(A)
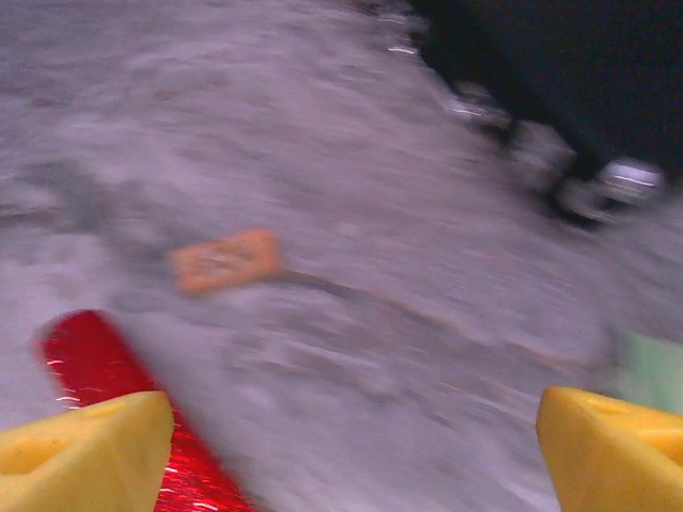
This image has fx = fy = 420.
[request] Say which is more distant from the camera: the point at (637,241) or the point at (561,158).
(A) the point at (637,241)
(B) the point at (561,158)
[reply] (A)
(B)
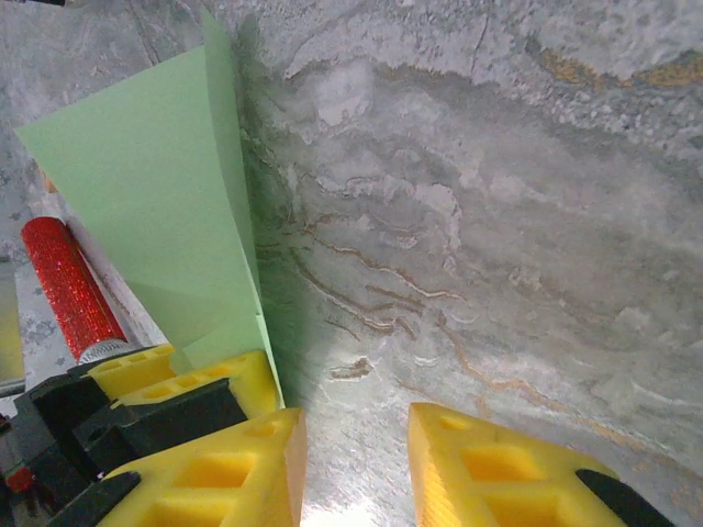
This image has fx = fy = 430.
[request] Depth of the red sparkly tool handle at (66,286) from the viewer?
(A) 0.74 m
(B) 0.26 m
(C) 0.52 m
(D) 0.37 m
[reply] (D)
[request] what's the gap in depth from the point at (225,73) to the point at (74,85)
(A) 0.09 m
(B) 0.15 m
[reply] (B)
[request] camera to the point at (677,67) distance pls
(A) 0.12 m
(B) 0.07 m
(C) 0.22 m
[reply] (B)
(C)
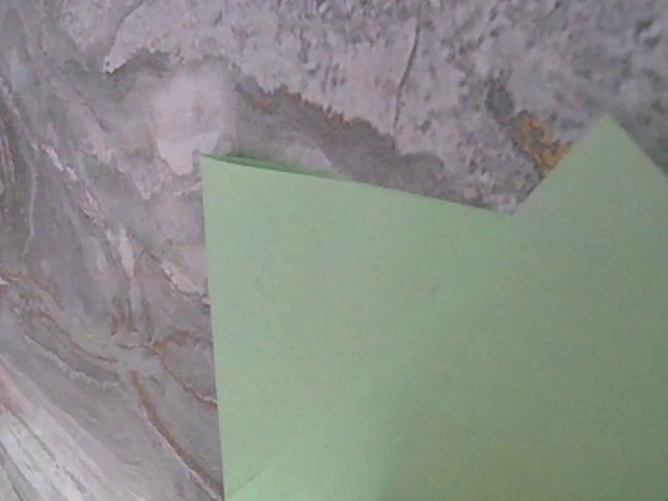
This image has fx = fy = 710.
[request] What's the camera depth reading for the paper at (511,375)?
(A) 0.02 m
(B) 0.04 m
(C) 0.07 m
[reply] (C)
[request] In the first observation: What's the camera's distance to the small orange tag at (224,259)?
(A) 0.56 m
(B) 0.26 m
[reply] (B)
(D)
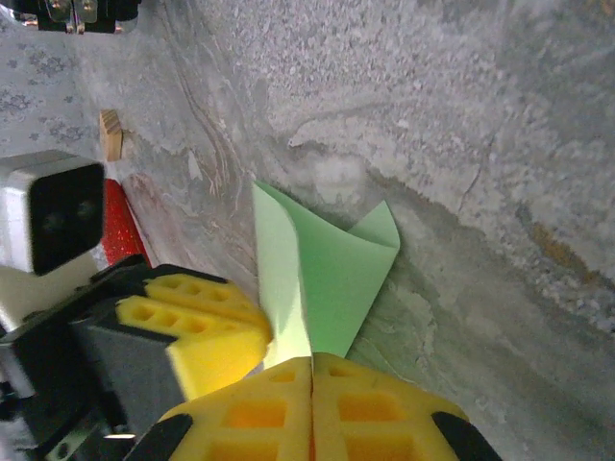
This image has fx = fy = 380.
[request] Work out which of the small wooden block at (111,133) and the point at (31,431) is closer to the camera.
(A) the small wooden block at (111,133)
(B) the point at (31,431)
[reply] (B)
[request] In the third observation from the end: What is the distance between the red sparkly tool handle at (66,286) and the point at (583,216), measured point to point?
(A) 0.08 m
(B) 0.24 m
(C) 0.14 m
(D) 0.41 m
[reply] (D)
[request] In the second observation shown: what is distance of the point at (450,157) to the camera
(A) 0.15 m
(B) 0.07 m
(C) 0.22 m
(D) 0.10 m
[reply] (D)
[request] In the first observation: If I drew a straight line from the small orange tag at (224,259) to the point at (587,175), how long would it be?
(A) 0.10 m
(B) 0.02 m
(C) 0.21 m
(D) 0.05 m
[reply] (C)
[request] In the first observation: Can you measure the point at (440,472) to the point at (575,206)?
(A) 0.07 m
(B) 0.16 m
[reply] (B)
